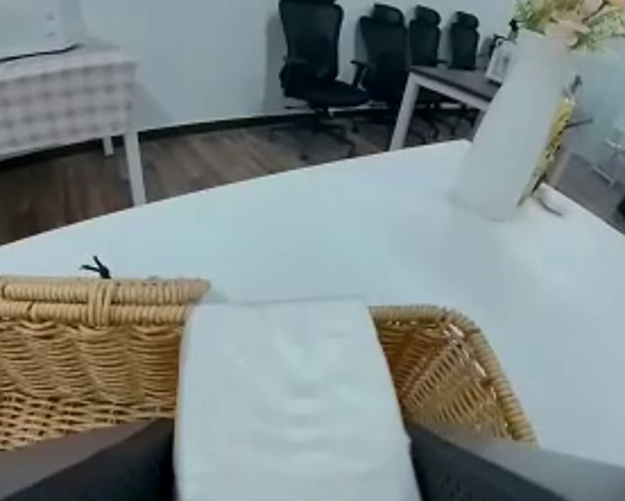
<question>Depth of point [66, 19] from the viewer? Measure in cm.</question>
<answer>That's 106.2 cm.</answer>
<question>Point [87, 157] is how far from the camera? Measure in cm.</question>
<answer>About 185.7 cm from the camera.</answer>
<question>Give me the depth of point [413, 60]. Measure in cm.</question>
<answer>Close to 293.6 cm.</answer>
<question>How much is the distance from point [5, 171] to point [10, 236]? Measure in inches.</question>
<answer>They're about 29.8 in apart.</answer>
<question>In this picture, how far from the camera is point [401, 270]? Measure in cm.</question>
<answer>33.2 cm.</answer>
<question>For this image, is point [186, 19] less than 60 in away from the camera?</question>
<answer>no</answer>
